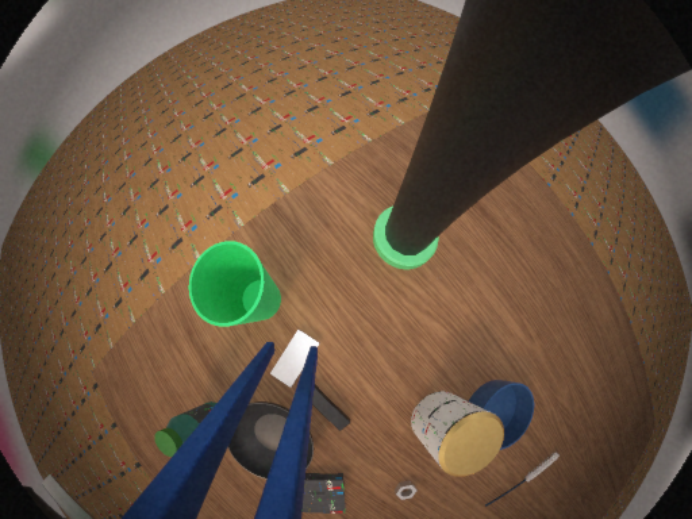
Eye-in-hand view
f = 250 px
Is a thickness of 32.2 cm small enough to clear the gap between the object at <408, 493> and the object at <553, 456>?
no

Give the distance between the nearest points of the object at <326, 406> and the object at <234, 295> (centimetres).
10.0 cm

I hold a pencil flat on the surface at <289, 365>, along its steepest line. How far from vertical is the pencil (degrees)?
90°

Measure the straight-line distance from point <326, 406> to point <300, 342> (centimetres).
8.5 cm

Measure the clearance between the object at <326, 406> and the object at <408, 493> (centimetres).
12.8 cm

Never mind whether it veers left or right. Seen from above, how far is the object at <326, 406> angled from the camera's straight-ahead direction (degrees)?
45°

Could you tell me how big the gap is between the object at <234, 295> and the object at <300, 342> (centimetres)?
3.7 cm

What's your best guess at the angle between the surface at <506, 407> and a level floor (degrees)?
0°

